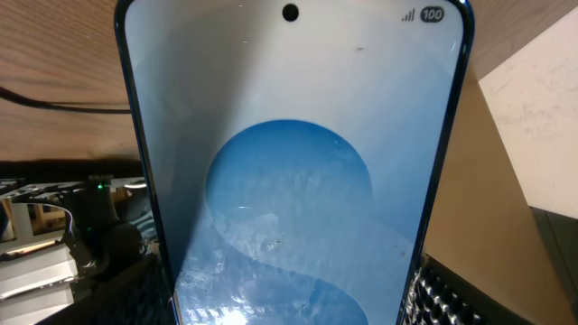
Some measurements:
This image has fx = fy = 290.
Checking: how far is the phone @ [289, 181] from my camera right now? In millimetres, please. About 73mm.
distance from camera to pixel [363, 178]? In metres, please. About 0.072m.
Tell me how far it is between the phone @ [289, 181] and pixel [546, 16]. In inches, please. About 21.6in.
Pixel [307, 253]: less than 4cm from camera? No.
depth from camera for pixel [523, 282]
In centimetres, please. About 74.2cm.
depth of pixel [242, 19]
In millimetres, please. About 59mm.
